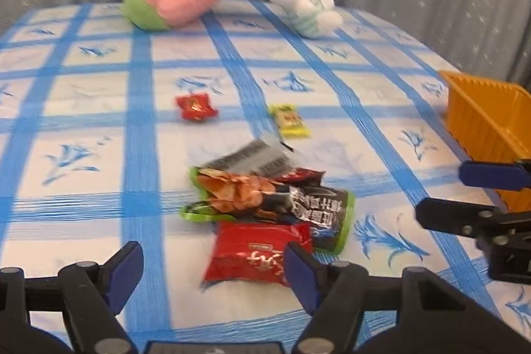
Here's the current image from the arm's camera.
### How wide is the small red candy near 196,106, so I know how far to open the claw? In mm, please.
About 33 mm, judging by the image.

